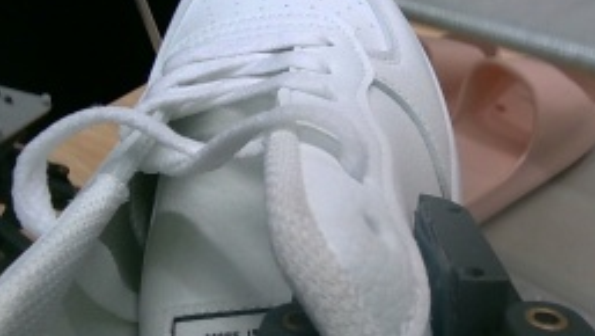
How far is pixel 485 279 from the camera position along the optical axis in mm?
72

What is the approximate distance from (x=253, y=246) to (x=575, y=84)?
39.0 centimetres

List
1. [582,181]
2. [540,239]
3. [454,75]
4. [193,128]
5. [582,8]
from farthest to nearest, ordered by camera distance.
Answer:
[454,75], [582,181], [540,239], [582,8], [193,128]

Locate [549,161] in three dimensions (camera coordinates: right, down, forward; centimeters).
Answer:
(19.6, -0.6, 37.5)

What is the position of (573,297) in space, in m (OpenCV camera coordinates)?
(0.182, 0.086, 0.310)

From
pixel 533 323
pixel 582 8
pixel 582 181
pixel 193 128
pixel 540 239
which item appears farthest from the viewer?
pixel 582 181

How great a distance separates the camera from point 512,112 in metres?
0.429

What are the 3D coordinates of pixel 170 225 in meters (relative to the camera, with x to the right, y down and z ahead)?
(-0.026, 0.012, 0.107)

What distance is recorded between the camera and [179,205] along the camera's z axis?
10.7cm

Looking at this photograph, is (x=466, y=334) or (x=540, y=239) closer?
(x=466, y=334)

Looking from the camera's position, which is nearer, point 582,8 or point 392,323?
point 392,323

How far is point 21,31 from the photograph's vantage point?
1.103 meters

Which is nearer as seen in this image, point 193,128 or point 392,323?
point 392,323

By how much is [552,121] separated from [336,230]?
34.9 cm

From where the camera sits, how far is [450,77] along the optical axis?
1.421 ft

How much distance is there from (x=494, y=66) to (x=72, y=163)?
419 mm

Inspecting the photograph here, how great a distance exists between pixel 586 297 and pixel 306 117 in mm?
302

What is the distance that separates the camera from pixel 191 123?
0.109 metres

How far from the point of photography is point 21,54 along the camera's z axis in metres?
1.124

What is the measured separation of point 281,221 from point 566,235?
1.125 ft

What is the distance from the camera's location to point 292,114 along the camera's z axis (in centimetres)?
9.3

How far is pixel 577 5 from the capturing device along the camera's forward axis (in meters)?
0.231

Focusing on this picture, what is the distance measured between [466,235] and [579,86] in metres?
0.381
